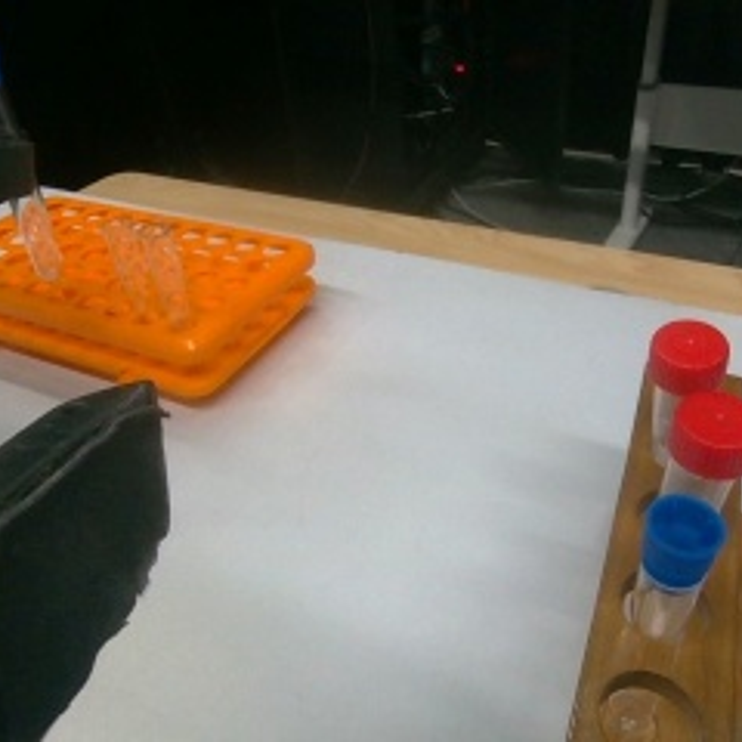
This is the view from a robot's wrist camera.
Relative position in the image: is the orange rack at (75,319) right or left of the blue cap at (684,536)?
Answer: Left
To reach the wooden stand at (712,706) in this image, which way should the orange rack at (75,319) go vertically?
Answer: Down
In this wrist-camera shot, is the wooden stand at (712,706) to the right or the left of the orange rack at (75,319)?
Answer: Right
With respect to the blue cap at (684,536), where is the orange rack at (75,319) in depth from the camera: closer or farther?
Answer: Farther
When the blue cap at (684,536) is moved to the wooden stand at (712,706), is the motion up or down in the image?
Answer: Down
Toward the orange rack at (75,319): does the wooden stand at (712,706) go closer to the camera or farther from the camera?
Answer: Farther
